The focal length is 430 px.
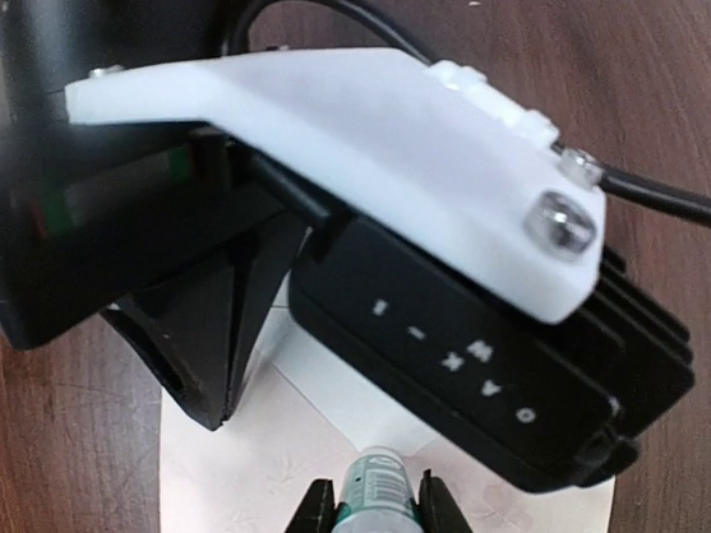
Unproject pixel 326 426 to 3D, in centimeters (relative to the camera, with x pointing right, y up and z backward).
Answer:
(-1.0, -5.2, -13.3)

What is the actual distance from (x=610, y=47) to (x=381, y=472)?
186 mm

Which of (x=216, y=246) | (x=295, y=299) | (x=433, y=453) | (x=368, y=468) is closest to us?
(x=295, y=299)

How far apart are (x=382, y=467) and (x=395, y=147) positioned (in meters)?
0.087

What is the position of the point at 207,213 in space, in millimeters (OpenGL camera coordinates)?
(-26, 9, -72)

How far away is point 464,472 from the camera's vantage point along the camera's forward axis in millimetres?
126

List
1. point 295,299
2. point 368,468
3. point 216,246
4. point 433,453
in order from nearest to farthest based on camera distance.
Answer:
point 295,299
point 216,246
point 368,468
point 433,453

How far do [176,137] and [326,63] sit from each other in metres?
0.028

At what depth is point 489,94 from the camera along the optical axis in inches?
2.53

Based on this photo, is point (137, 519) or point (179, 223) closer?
point (179, 223)

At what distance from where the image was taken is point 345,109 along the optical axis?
43mm

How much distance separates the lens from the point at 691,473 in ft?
0.377

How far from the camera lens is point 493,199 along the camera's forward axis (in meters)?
0.040

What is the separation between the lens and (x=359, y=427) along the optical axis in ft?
0.434

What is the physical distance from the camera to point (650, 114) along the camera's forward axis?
0.464 feet

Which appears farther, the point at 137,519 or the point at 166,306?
the point at 137,519

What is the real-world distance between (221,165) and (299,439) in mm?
96

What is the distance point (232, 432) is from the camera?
136mm

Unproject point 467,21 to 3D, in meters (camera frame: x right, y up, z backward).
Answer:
(0.046, 0.102, -0.156)

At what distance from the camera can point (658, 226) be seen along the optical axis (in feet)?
0.438

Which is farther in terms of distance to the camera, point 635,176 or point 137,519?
point 137,519

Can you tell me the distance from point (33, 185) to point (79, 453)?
0.145m

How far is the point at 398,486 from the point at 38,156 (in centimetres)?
9.4
